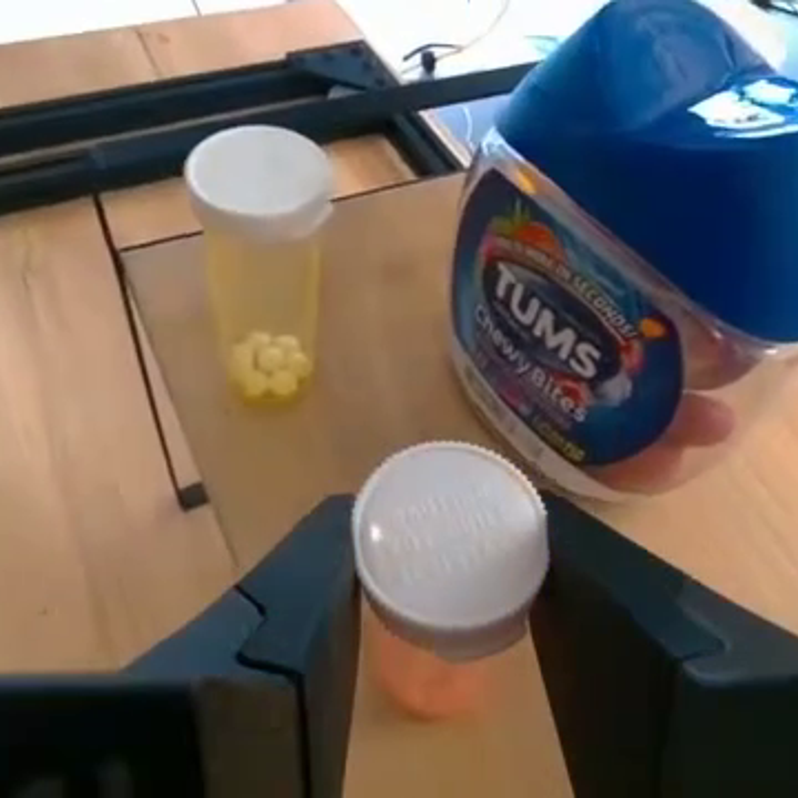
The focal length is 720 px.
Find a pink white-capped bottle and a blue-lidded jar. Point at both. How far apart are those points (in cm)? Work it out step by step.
Pink white-capped bottle: at (448, 555), depth ≈ 8.8 cm
Blue-lidded jar: at (652, 289), depth ≈ 11.5 cm
Difference in the image plane ≈ 5.1 cm
Depth difference = 11.5 - 8.8 = 2.7 cm
Total distance = √(difference in the image plane² + depth difference²) = √(5.1² + 2.7²) = 5.8 cm
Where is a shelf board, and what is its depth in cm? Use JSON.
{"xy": [320, 444], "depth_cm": 17.0}
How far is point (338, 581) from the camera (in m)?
0.08
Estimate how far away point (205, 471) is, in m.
0.16
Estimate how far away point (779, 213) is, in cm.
10.4
